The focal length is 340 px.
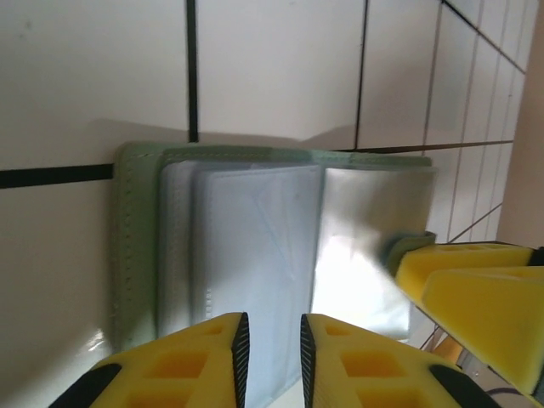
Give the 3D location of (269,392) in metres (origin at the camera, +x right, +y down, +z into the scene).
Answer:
(0.000, 0.077, 0.138)

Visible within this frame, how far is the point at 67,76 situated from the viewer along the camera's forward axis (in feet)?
0.252

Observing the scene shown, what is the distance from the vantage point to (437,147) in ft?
0.885

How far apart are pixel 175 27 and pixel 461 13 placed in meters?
0.261

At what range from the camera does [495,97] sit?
0.391 m

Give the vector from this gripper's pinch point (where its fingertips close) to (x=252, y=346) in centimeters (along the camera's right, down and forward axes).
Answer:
(-0.8, 1.8, 3.1)

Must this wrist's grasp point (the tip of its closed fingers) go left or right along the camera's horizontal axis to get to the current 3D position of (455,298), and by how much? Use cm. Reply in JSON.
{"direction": "right", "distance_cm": 6.4}

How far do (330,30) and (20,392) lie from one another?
0.529ft

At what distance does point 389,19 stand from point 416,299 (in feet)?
0.475

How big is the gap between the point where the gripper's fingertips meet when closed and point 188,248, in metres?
0.034

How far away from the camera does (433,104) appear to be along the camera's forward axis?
0.247 metres

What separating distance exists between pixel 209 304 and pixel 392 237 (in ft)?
0.344

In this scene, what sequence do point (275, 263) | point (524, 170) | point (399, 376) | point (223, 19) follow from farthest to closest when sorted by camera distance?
point (524, 170)
point (275, 263)
point (223, 19)
point (399, 376)

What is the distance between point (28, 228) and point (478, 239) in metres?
0.516

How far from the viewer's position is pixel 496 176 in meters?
0.474

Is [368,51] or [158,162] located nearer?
[158,162]

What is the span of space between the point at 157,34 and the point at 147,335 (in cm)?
8.6

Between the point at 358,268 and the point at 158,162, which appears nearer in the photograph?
the point at 158,162

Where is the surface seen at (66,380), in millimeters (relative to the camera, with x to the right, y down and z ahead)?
(-54, 46, 88)

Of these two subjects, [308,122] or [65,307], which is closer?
[65,307]

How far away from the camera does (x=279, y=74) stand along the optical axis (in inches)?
4.95

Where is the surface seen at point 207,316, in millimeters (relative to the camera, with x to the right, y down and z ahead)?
(-20, 35, 107)

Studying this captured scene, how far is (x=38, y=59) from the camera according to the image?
72mm

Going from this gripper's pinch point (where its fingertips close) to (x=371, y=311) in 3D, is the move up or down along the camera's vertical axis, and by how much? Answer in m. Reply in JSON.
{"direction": "down", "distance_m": 0.020}

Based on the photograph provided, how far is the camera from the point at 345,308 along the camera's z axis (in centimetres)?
16.4

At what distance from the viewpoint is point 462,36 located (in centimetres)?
27.0

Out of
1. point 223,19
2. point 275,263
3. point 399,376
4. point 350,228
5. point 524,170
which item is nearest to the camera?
point 399,376
